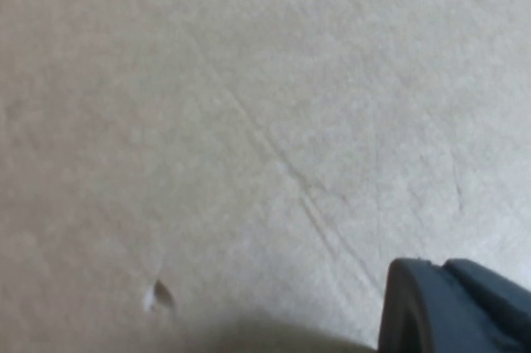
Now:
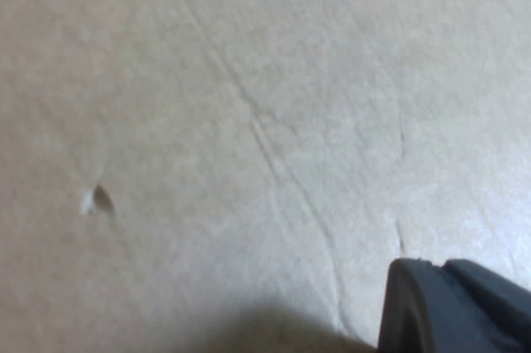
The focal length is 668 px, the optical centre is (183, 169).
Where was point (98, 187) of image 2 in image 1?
[158, 282]
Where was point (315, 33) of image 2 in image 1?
[359, 97]
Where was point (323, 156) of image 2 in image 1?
[377, 222]
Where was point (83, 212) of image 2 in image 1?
[145, 310]
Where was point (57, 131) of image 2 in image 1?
[117, 233]
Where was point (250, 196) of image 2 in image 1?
[306, 272]
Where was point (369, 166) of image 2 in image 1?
[426, 225]
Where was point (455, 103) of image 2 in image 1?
[512, 147]
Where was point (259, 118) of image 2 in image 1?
[308, 192]
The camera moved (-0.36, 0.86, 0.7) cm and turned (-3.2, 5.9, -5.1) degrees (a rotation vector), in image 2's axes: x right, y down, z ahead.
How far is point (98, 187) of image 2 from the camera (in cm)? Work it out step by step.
Same point in image 1: (158, 282)
Lens distortion: small
With the camera's turn undone = (158, 282) rotated by (3.2, -5.9, 5.1) degrees = (81, 239)
Shift in y = 239 - 187 = 52 px
Pixels from centre = 239 - 169 = 70 px
Depth = (focal length * move down - pixels from centre * move ahead) / shift = (668 * 0.86 - 70 * 0.7) / 52 = (574.48 - 49) / 52 = 525.48 / 52 = 10.1 cm
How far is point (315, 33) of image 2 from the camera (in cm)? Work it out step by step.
Same point in image 1: (359, 97)
Lens distortion: small
With the camera's turn undone = (359, 97) rotated by (3.2, -5.9, 5.1) degrees = (295, 74)
Shift in y = 74 - 33 = 41 px
Pixels from centre = 74 - 169 = -95 px
Depth = (focal length * move down - pixels from centre * move ahead) / shift = (668 * 0.86 - (-95) * 0.7) / 41 = (574.48 - (-66.5)) / 41 = 640.98 / 41 = 15.6 cm
